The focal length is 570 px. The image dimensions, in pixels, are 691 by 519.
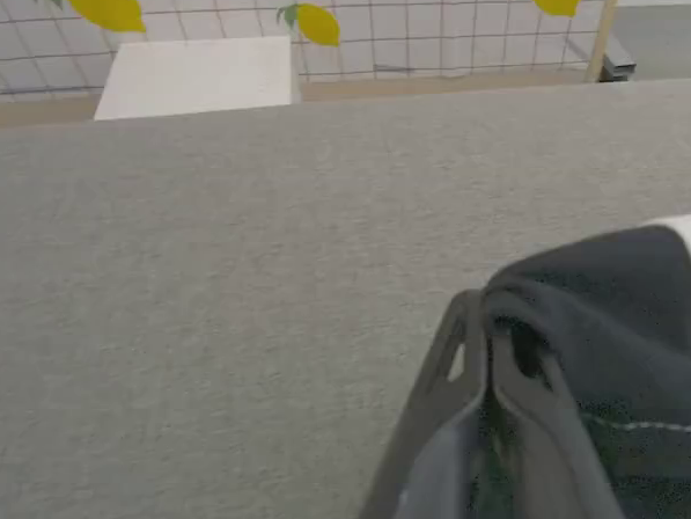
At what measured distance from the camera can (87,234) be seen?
0.904ft

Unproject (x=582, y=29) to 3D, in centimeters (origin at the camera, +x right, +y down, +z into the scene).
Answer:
(32.8, -32.6, 76.1)

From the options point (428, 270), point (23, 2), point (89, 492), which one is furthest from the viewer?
point (23, 2)

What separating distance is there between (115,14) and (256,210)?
0.59 m

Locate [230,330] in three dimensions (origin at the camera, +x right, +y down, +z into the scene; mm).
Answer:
(-43, 27, 231)

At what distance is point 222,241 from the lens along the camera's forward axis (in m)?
0.26

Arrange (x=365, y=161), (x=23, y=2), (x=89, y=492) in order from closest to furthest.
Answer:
(x=89, y=492) < (x=365, y=161) < (x=23, y=2)

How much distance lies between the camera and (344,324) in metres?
0.23

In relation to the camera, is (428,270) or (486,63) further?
(486,63)

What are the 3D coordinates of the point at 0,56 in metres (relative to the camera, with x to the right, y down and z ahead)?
(-0.414, -0.248, 0.786)

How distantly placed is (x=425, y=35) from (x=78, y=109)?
0.47 m

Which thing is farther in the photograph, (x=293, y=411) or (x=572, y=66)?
(x=572, y=66)

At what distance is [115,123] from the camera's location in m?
0.34

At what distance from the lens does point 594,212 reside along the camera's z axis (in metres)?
0.25

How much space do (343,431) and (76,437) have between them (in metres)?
0.09

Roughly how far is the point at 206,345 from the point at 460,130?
0.17 m

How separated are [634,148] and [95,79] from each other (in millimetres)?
729

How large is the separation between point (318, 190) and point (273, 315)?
0.241 ft

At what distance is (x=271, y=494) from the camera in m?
0.19

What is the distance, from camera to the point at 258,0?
2.424 ft

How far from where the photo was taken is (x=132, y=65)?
2.472 ft

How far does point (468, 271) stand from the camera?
237 mm

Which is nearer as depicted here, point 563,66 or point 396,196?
point 396,196
